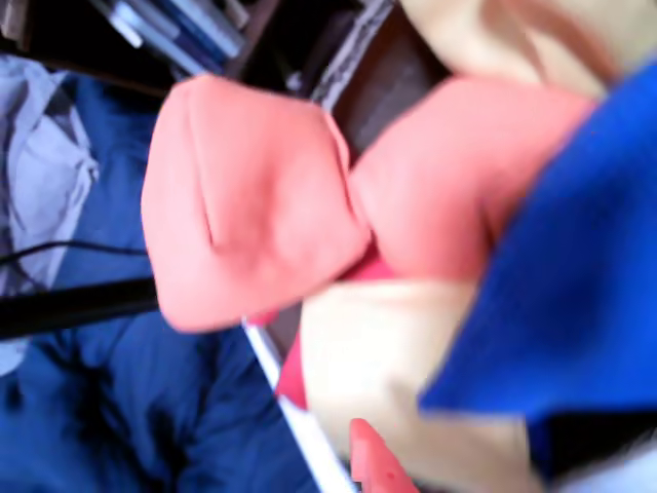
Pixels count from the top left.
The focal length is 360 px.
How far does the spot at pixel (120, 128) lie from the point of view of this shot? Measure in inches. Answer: Around 23.3 in
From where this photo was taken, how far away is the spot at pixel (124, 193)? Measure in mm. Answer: Around 556 mm
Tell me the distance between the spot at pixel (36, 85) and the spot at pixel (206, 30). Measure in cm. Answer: Around 35.8 cm
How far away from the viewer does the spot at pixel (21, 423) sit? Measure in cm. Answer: Around 40.0 cm
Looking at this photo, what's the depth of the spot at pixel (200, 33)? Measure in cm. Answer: Around 52.6 cm
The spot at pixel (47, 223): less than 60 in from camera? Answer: Yes
